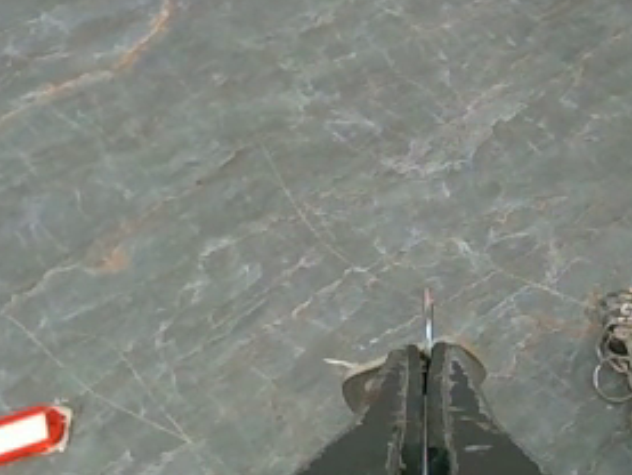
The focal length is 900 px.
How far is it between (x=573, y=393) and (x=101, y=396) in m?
0.23

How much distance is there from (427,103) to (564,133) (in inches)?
3.41

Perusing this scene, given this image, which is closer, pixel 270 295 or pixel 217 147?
pixel 270 295

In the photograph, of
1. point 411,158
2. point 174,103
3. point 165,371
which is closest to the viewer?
point 165,371

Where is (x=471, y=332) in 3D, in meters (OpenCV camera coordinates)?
(0.080, 0.049, 0.453)

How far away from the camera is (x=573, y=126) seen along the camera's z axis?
0.53 metres

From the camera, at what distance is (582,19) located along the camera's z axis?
1.936ft

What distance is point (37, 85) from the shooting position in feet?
1.95

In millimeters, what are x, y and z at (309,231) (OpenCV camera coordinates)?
(-3, -3, 502)

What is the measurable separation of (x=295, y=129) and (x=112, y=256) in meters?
0.13

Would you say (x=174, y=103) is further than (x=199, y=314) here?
Yes

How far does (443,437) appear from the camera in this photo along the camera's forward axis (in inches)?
4.09

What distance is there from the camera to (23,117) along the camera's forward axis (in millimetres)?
577

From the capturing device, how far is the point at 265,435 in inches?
16.95

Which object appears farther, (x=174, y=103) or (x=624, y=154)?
(x=174, y=103)

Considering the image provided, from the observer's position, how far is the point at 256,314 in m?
0.47

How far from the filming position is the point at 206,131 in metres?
0.56

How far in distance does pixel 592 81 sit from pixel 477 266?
6.46 inches

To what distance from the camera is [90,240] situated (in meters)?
0.51

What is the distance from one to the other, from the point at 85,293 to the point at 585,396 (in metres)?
0.27

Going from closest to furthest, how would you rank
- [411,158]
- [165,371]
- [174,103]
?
1. [165,371]
2. [411,158]
3. [174,103]

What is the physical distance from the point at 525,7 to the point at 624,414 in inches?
12.01

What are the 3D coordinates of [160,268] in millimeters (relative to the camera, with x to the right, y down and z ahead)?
(-82, 17, 496)
